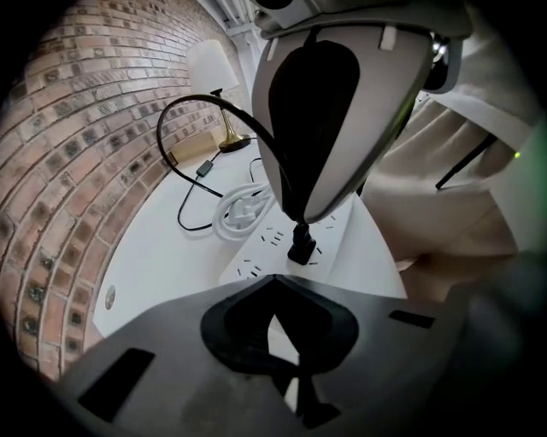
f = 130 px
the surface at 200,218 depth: 22.6 cm
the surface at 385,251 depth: 13.1 cm
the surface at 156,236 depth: 21.7 cm
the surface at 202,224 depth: 21.4 cm
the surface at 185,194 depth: 30.1 cm
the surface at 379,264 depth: 12.3 cm
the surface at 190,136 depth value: 60.6 cm
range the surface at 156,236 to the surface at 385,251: 40.1 cm
